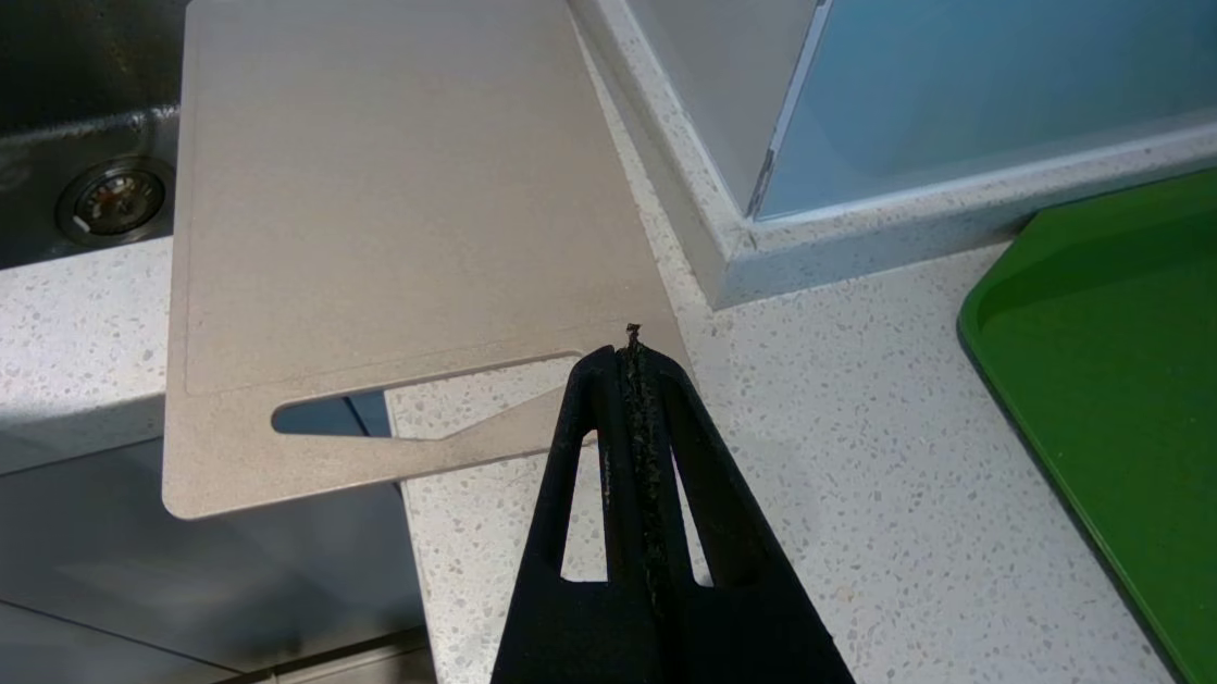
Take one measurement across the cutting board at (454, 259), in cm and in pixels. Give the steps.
True size ~ 25.0 cm
Edges: (173, 259), (654, 259)
Size in the image = 654 - 173 = 481 px
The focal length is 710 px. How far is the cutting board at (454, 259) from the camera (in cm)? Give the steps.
Distance = focal length * true size / size in the image = 710 * 25.0 / 481 = 36.9 cm
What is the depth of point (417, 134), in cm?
39.9
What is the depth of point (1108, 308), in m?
0.355
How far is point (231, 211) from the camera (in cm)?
37.8
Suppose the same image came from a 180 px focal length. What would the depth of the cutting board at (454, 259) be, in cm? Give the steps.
Distance = focal length * true size / size in the image = 180 * 25.0 / 481 = 9.4 cm
